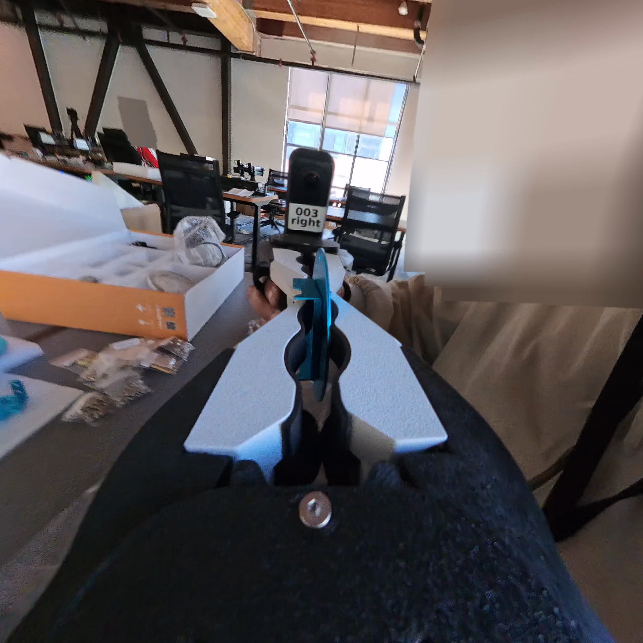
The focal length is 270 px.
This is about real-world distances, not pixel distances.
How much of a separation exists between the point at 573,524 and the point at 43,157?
474.9cm

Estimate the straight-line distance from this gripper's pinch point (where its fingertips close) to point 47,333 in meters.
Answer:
0.493

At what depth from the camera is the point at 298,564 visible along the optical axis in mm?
43

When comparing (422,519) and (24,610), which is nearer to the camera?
(422,519)

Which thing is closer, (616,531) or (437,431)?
(437,431)

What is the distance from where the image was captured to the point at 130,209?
270.4 cm

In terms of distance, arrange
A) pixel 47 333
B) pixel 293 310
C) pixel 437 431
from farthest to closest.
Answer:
pixel 47 333 > pixel 293 310 > pixel 437 431

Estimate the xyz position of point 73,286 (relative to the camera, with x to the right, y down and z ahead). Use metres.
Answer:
(-0.363, -0.051, 0.395)

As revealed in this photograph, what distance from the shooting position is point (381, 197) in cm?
208.7

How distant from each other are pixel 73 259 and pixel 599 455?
2.528 ft

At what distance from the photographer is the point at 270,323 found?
0.109 metres

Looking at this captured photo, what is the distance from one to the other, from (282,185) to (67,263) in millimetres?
4409

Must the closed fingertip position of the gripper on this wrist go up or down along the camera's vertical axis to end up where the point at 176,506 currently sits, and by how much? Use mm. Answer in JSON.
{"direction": "down", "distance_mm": 49}

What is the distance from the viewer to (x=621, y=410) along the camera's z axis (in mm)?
191

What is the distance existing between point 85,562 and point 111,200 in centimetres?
82.0

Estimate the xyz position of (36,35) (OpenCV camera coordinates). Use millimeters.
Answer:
(-5174, -5193, 4901)

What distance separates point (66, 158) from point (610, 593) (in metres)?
4.462

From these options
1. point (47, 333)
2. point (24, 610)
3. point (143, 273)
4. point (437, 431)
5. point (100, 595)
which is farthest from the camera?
point (143, 273)

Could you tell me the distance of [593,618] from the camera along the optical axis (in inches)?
1.64

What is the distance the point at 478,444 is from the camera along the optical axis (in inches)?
2.55

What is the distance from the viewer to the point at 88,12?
4.755 metres

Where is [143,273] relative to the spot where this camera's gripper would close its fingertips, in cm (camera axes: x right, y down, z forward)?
(-32.5, -7.3, 33.9)

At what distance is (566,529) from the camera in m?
0.204

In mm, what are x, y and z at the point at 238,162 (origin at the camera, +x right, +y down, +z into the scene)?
(-1230, -2344, 3987)

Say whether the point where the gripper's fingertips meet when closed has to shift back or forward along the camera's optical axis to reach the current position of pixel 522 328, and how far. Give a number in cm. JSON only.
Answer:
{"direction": "forward", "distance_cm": 13.7}

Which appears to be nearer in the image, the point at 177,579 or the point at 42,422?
the point at 177,579

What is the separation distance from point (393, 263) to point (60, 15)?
747.0 centimetres
